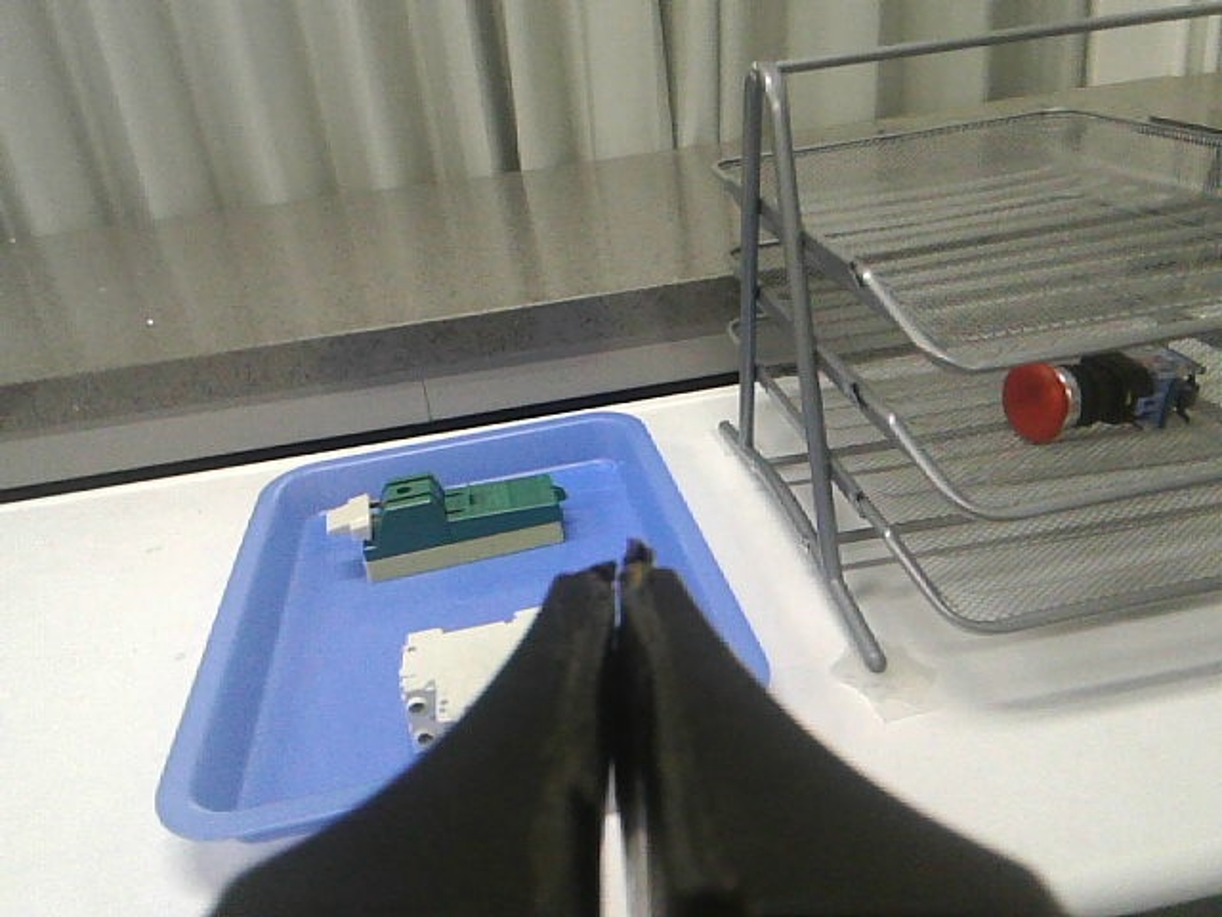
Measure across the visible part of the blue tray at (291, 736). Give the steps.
Real size ≈ 26.6 cm
Edge pixels: (195, 684), (694, 522)
Apparent size = √((694 - 195)² + (684 - 522)²) = 525 px
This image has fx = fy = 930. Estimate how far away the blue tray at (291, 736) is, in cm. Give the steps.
Distance from the camera = focal length · real size / apparent size = 930 · 26.6 / 525 = 47.1 cm
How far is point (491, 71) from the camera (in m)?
1.208
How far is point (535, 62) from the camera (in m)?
1.205
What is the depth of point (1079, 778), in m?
0.376
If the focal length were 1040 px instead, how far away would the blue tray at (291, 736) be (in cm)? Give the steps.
Distance from the camera = focal length · real size / apparent size = 1040 · 26.6 / 525 = 52.7 cm
